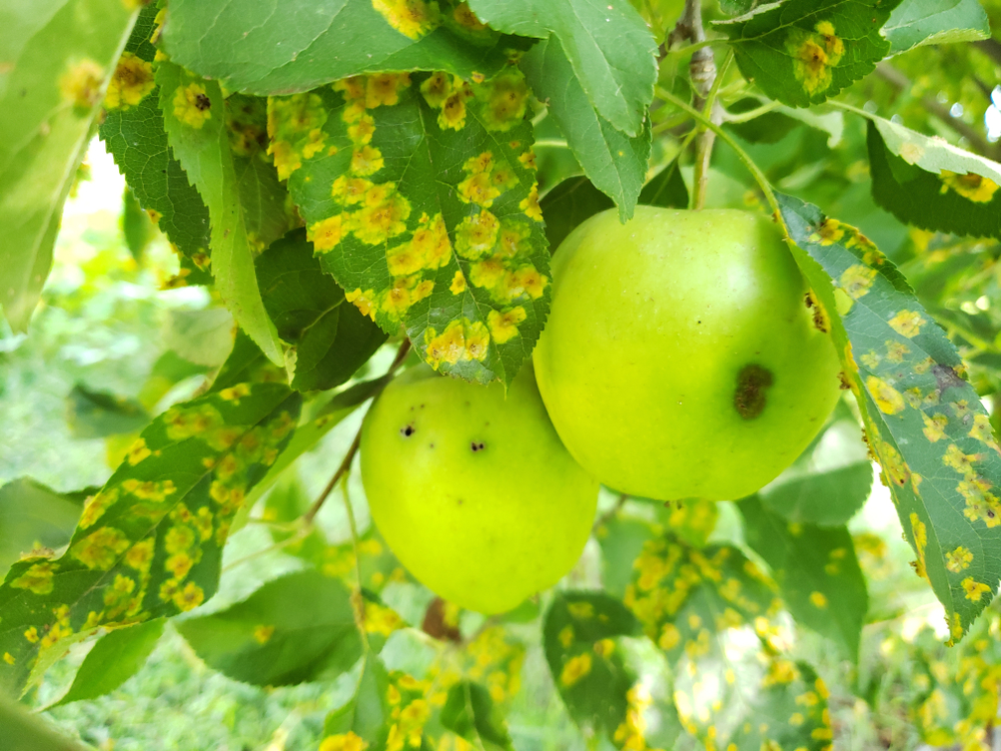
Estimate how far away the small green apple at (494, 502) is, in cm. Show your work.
Edges: (494, 381), (494, 615)
Actual span ~ 6.1 cm
Span in pixels = 615 - 381 = 234 px
Focal length ~ 760 px
Distance = focal length * actual span / span in pixels = 760 * 6.1 / 234 = 19.8 cm
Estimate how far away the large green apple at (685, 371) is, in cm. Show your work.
Edges: (533, 352), (837, 352)
Actual span ~ 6.3 cm
Span in pixels = 837 - 533 = 304 px
Distance = focal length * actual span / span in pixels = 760 * 6.3 / 304 = 15.8 cm
